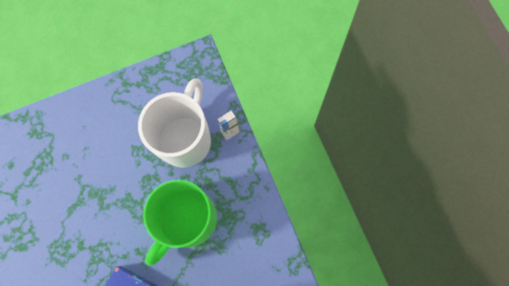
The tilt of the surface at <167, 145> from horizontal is 0°.
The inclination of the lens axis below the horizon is 76°.
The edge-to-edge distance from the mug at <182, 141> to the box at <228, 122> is 1.4 cm.
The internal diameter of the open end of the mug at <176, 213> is 7.3 cm.
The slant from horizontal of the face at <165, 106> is 89°.
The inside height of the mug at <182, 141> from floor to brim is 8.2 cm.
